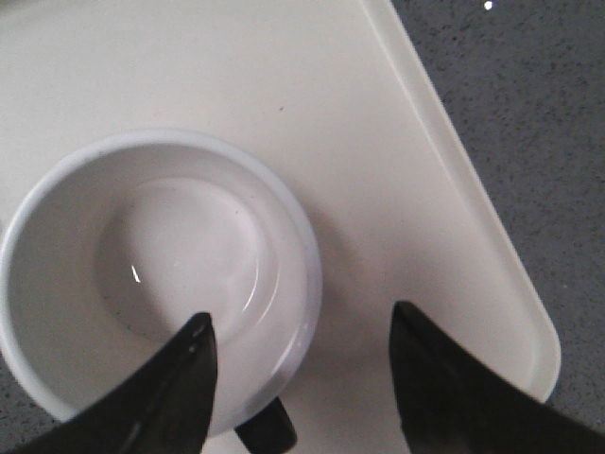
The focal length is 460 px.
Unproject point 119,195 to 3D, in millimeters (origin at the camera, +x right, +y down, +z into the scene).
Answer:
(-76, -9, 196)

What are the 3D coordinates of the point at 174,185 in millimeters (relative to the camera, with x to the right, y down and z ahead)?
(-59, -14, 219)

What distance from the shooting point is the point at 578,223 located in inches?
10.71

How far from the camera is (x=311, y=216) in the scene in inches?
9.30

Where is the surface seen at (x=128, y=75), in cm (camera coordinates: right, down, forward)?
(-8.0, -6.6, 22.0)

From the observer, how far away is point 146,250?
0.689 ft

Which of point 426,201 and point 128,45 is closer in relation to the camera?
point 128,45

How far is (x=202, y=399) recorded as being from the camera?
3.84 inches

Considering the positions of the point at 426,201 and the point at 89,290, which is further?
the point at 426,201

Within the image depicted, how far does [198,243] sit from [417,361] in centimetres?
14.1

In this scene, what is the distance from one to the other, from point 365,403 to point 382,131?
14.1 cm

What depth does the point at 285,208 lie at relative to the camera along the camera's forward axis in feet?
0.494

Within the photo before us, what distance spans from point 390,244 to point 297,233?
0.105m

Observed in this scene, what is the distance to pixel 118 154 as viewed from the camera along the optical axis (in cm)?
13.8

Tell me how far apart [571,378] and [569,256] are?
70 millimetres

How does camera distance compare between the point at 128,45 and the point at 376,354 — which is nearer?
the point at 128,45

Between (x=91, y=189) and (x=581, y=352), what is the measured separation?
274 mm

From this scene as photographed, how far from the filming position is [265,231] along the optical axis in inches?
8.37

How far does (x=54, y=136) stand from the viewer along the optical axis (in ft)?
0.698

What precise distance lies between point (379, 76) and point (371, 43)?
0.017m

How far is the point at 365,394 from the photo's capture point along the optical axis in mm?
240

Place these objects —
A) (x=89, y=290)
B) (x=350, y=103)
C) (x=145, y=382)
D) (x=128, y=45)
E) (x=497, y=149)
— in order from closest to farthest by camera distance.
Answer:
(x=145, y=382) < (x=89, y=290) < (x=128, y=45) < (x=350, y=103) < (x=497, y=149)

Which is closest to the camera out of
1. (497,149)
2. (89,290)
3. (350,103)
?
(89,290)
